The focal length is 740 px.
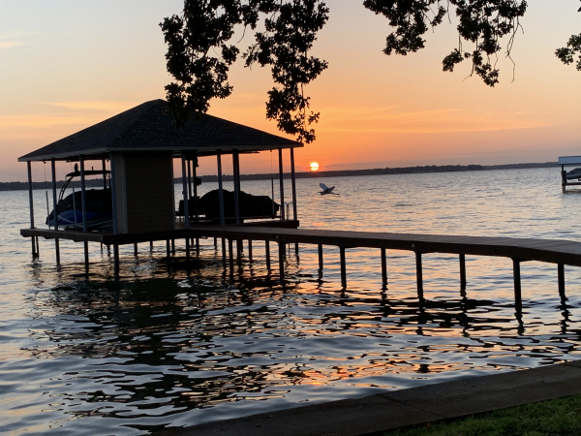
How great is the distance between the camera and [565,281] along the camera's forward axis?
20.2 metres

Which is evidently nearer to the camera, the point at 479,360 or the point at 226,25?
the point at 479,360

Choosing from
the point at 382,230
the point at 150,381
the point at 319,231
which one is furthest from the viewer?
the point at 382,230

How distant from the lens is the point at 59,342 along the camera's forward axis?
14062 mm

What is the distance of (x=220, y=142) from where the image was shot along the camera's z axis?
978 inches

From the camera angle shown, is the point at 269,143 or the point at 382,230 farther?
the point at 382,230

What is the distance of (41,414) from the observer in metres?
9.44

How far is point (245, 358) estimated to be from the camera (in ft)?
39.2

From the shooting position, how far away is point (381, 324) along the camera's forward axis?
580 inches

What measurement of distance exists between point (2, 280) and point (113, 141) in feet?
23.4

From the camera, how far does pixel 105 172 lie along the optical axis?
26.9m

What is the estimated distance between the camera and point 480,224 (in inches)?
1833

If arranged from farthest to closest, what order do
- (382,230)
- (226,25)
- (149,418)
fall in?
(382,230) → (226,25) → (149,418)

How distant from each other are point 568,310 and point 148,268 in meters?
15.9

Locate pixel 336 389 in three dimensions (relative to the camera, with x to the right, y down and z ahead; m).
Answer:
(0.61, 2.26, 9.83)

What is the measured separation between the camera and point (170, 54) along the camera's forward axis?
44.1 ft

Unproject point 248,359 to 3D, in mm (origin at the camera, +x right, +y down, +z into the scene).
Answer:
(-672, 2264, 11867)

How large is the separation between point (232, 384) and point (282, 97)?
6.05 metres

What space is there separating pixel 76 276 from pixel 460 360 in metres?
17.9

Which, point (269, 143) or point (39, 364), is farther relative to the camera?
point (269, 143)

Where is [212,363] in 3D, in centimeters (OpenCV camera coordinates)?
(-123, 229, 1170)

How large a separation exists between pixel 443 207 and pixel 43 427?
63.3 m

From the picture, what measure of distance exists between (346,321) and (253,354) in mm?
3329
